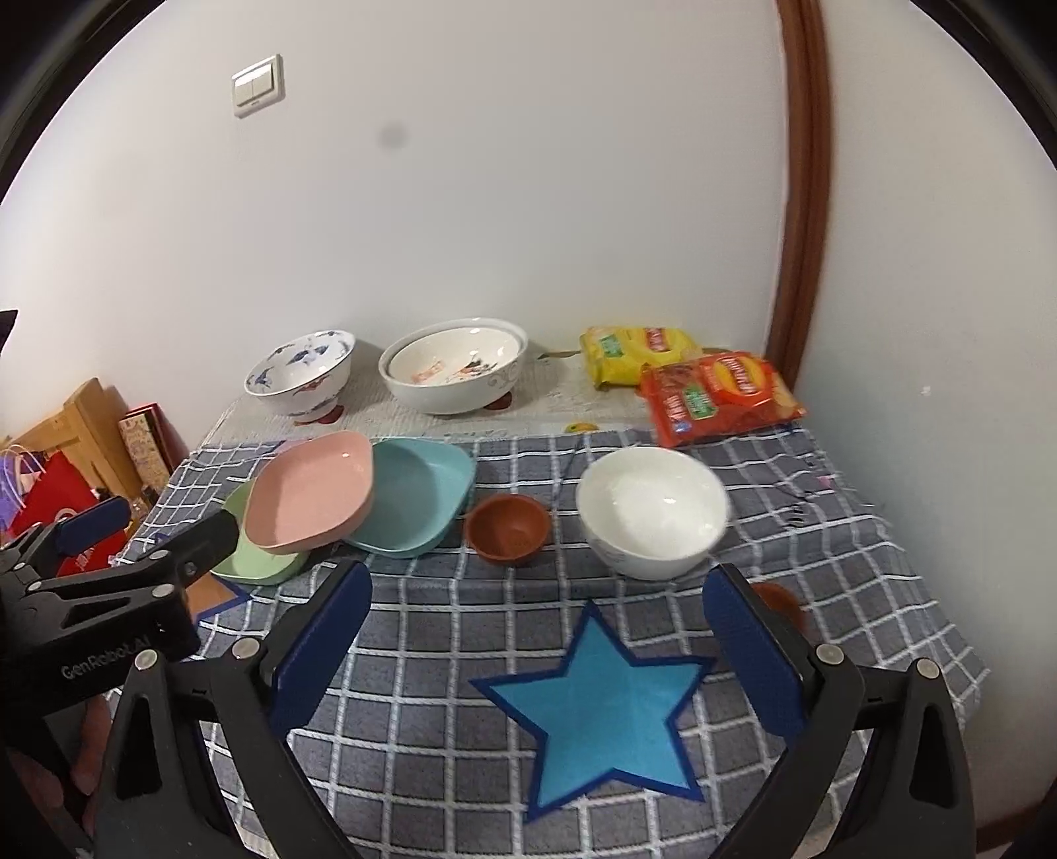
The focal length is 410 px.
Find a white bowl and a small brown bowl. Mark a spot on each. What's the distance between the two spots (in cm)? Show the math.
White bowl: pixel (310, 389), depth ≈ 46.6 cm
Small brown bowl: pixel (508, 529), depth ≈ 35.2 cm
Difference in the image plane ≈ 30.6 cm
Depth difference = 46.6 − 35.2 = 11.4 cm
Straight-line distance = √(difference in the image plane² + depth difference²) = √(30.6² + 11.4²) = 32.7 cm
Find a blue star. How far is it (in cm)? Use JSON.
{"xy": [600, 717], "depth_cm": 23.3}
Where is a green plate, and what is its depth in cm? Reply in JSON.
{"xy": [251, 565], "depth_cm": 33.1}
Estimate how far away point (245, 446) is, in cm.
48.4
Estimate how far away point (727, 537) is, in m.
0.339
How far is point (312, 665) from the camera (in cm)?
7.3
